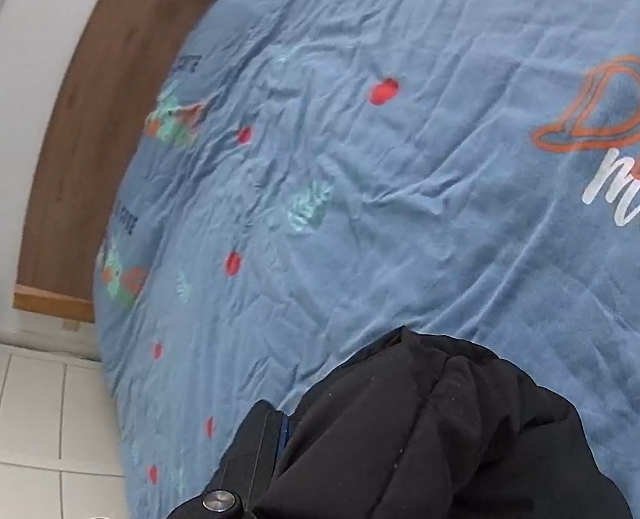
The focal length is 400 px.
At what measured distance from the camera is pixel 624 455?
0.16 m

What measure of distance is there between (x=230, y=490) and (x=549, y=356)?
224 millimetres

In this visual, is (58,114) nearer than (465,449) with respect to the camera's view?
No

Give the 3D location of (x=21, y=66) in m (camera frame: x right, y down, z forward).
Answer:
(-1.070, -0.768, 1.053)

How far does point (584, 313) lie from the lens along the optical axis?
209 mm

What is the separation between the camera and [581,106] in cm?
23.2

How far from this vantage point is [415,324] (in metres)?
0.33

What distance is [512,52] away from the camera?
29.4cm

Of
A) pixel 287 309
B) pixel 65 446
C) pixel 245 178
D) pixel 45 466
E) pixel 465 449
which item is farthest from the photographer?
pixel 65 446

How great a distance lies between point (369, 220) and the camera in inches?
16.00

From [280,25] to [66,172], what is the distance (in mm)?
1029

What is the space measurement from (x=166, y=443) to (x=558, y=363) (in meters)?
0.77

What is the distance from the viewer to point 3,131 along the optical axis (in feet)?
3.72

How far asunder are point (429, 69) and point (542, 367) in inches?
12.40

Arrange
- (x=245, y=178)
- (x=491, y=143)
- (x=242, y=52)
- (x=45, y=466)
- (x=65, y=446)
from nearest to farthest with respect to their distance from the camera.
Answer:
(x=491, y=143), (x=245, y=178), (x=242, y=52), (x=45, y=466), (x=65, y=446)

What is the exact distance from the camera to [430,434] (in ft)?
0.25

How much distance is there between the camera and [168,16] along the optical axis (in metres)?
1.18

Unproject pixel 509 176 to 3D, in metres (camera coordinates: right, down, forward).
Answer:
(0.141, -0.066, 0.276)

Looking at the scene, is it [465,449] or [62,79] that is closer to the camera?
[465,449]

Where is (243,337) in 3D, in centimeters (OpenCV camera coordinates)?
(-11.0, 11.1, 56.3)

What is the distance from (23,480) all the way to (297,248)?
1.38 m

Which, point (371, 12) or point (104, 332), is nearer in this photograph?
point (371, 12)

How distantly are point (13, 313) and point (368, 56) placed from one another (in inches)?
73.15
